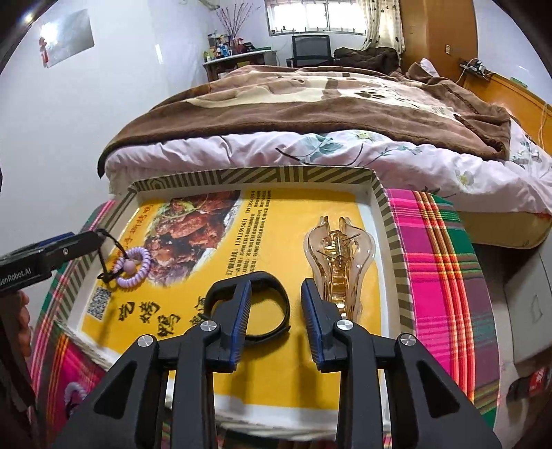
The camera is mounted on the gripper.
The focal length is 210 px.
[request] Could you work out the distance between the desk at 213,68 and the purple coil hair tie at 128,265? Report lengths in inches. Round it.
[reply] Around 103 inches.
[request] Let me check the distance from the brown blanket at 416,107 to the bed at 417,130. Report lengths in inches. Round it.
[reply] Somewhere around 12 inches.
